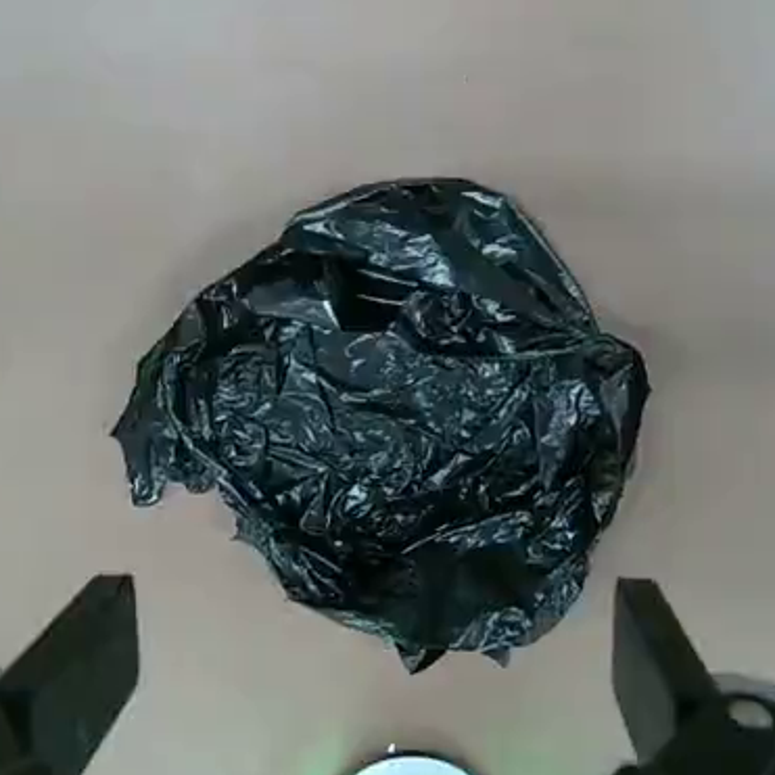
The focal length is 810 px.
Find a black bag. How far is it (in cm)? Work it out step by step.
Location: (408, 406)
Edge pixels: (211, 284), (606, 523)
Span in pixels = sqrt((606 - 211)^2 + (523 - 284)^2) = 462 px
Real span: about 33.9 cm
Depth = focal length * real span / span in pixels = 810 * 33.9 / 462 = 59.4 cm
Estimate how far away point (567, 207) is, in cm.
59.7
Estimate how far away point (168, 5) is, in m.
0.560
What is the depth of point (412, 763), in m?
0.723
